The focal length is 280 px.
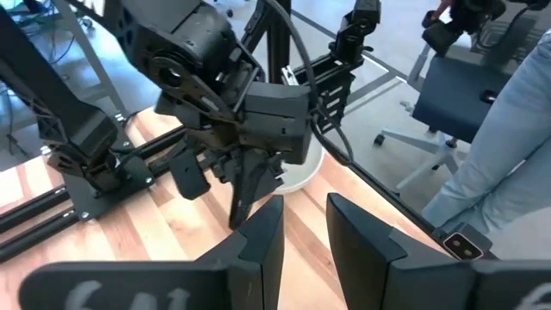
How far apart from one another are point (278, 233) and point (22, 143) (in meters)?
2.09

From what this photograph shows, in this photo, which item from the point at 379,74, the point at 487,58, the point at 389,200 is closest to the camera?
the point at 389,200

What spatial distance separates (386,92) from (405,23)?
1.05 meters

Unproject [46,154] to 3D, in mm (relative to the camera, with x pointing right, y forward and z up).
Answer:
(-444, 527, 6)

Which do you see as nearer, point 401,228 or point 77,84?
point 401,228

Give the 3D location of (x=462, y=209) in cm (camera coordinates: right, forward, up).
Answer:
(74.6, 111.8, -21.0)

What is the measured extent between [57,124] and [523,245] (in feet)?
5.70

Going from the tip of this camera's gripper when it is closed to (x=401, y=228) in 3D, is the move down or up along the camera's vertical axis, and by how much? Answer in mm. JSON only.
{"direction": "down", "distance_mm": 97}

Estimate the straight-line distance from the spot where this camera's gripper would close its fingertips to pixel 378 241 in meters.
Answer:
0.04

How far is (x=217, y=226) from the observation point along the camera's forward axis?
456 mm

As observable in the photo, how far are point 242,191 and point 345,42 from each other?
530mm

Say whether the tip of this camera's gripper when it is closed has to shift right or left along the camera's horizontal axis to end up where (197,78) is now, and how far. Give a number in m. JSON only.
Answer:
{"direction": "left", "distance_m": 0.073}

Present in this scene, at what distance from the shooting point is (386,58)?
218.5 centimetres

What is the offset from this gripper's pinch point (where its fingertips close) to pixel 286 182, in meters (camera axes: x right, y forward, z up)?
(0.003, 0.362, -0.023)

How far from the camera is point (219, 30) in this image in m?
0.22

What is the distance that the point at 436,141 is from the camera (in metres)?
1.54

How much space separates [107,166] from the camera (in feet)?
1.43

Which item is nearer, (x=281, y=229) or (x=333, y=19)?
(x=281, y=229)

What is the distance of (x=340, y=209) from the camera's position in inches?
3.49

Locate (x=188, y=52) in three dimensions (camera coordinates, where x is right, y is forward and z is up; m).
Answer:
(-0.065, 0.201, 0.076)

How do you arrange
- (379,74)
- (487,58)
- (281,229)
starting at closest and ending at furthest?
(281,229), (487,58), (379,74)

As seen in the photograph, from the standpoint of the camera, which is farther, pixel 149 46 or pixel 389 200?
pixel 389 200

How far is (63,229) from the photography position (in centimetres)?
44.9

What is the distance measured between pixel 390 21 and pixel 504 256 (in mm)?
2128

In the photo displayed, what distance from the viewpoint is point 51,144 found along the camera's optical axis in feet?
1.24

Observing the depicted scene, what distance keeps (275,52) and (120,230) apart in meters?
0.40

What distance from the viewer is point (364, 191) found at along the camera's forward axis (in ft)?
1.64
